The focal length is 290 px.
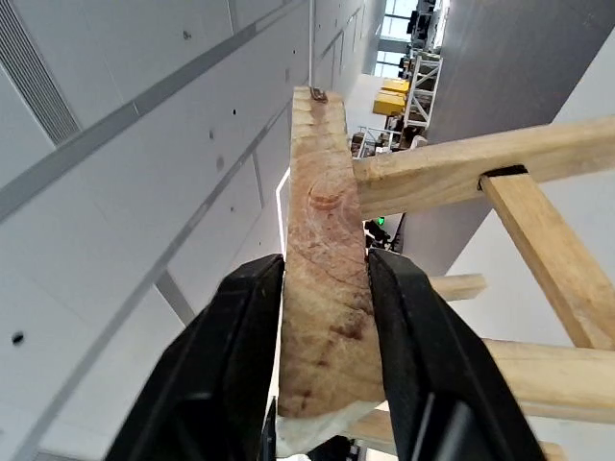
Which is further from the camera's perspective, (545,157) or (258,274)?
(545,157)

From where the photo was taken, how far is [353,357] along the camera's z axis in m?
0.081

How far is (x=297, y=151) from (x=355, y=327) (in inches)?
3.29

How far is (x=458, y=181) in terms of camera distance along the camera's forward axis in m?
0.139

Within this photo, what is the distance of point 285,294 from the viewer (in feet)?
0.299

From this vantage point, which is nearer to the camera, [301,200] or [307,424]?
[307,424]

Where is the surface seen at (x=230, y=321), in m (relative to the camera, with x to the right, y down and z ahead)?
(-0.018, 0.016, 0.063)

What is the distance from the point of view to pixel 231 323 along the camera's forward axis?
0.062 meters

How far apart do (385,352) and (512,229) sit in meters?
0.090

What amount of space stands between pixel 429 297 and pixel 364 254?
0.035m

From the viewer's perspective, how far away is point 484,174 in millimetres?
138

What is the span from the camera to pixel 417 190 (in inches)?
5.51

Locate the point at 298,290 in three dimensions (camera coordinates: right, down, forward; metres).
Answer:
(-0.005, 0.014, 0.092)

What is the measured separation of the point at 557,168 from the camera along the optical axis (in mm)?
142

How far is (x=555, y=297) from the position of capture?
112 millimetres

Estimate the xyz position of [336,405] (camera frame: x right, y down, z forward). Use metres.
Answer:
(0.006, 0.042, 0.077)

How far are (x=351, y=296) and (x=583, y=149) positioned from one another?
14.0 centimetres

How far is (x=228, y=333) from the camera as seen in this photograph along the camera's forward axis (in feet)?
0.198

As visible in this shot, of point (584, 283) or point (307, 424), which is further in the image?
point (584, 283)

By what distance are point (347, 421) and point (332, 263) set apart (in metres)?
0.045

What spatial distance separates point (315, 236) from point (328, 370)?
0.045 m
